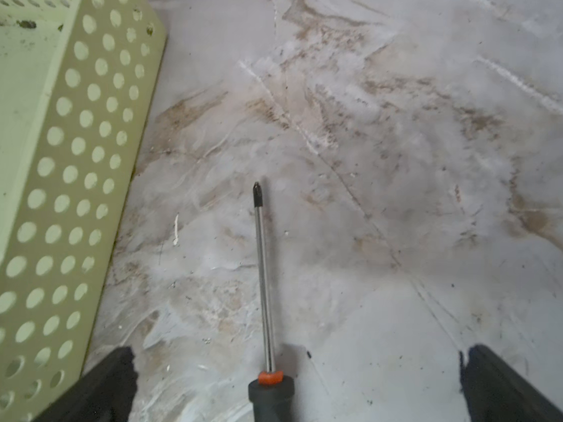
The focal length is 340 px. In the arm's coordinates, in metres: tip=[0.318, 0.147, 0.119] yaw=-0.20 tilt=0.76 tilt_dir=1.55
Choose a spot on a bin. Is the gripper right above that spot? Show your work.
Bin: pixel (61, 186)
Going straight down, the gripper lands at: (332, 321)
Offset right in the picture ≈ -0.134 m
Offset up in the picture ≈ 0.064 m
Picture right, in the arm's axes = (cos(yaw), sin(yaw)) = (cos(-0.20), sin(-0.20)) = (0.980, -0.199)
Picture up, in the arm's axes = (-sin(yaw), cos(yaw)) = (0.199, 0.980)
Move = offset right × picture right + offset up × picture up = -0.134 × (0.980, -0.199) + 0.064 × (0.199, 0.980) = (-0.119, 0.089) m
Goal = tip + move = (0.318, 0.147) + (-0.119, 0.089) = (0.199, 0.236) m
Distance to move = √((-0.119)² + 0.089²) = 0.149 m
Lined up (within 0.02 m)? 0.149 ≥ 0.02, so no
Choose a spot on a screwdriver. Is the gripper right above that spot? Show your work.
Screwdriver: pixel (268, 416)
Going straight down, the gripper lands at: (332, 321)
Offset right in the picture ≈ -0.031 m
Offset up in the picture ≈ -0.041 m
Picture right, in the arm's axes = (cos(yaw), sin(yaw)) = (cos(-0.20), sin(-0.20)) = (0.980, -0.199)
Picture up, in the arm's axes = (-sin(yaw), cos(yaw)) = (0.199, 0.980)
Move = offset right × picture right + offset up × picture up = -0.031 × (0.980, -0.199) + (-0.041) × (0.199, 0.980) = (-0.039, -0.034) m
Goal = tip + move = (0.318, 0.147) + (-0.039, -0.034) = (0.279, 0.113) m
Distance to move = √((-0.039)² + (-0.034)²) = 0.052 m
Lined up (within 0.02 m)? 0.052 ≥ 0.02, so no
